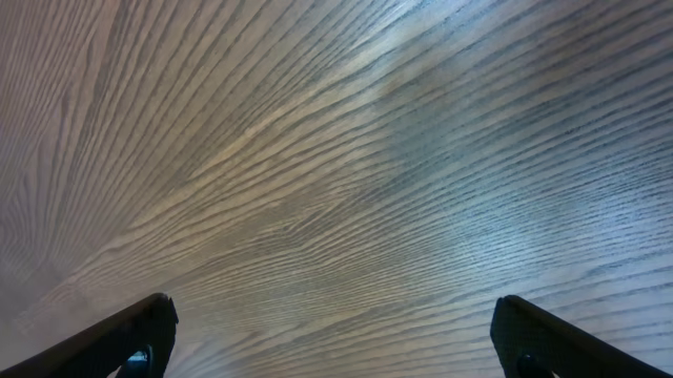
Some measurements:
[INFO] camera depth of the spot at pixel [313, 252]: 26.0 cm
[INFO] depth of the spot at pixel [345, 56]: 17.8 cm
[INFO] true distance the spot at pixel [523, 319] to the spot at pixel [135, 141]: 30.0 cm
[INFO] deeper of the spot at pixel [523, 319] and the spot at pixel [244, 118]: The spot at pixel [244, 118]
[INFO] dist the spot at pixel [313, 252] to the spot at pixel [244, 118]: 11.1 cm
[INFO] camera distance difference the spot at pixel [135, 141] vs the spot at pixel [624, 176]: 12.9 cm
